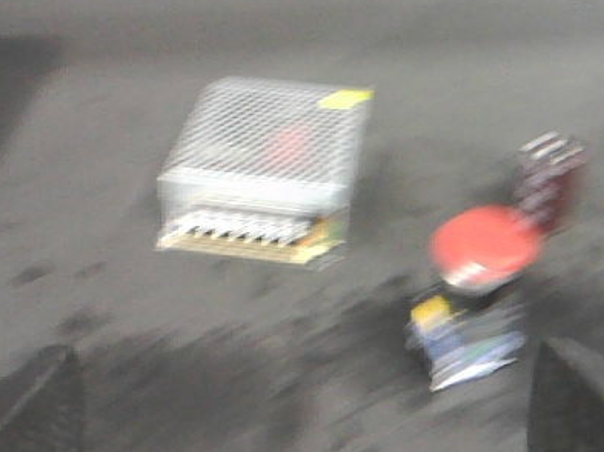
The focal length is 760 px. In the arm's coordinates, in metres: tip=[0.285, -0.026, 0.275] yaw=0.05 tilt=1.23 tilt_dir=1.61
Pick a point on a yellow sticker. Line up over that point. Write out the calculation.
Yellow sticker: pixel (348, 97)
Going straight down, the gripper lands: below the picture
Offset right in the picture ≈ 0.034 m
Offset up in the picture ≈ 0.342 m
Picture right, in the arm's axes = (cos(yaw), sin(yaw)) = (cos(0.05), sin(0.05)) = (0.999, 0.050)
Picture up, in the arm's axes = (-sin(yaw), cos(yaw)) = (-0.050, 0.999)
Move = offset right * picture right + offset up * picture up = 0.034 * (0.999, 0.050) + 0.342 * (-0.050, 0.999) = (0.017, 0.343) m
New position = tip + move = (0.285, -0.026) + (0.017, 0.343) = (0.302, 0.317) m
Length of the move = sqrt(0.017^2 + 0.343^2) = 0.343 m
Already lined up (within 0.02 m)? 0.343 >= 0.02, so no
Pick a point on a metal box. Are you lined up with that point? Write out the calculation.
Metal box: pixel (255, 182)
Going straight down, the gripper lands: below the picture
Offset right in the picture ≈ -0.022 m
Offset up in the picture ≈ 0.250 m
Picture right, in the arm's axes = (cos(yaw), sin(yaw)) = (cos(0.05), sin(0.05)) = (0.999, 0.050)
Picture up, in the arm's axes = (-sin(yaw), cos(yaw)) = (-0.050, 0.999)
Move = offset right * picture right + offset up * picture up = -0.022 * (0.999, 0.050) + 0.250 * (-0.050, 0.999) = (-0.034, 0.249) m
New position = tip + move = (0.285, -0.026) + (-0.034, 0.249) = (0.251, 0.223) m
Length of the move = sqrt((-0.034)^2 + 0.249^2) = 0.251 m
Lined up (within 0.02 m)? 0.251 >= 0.02, so no
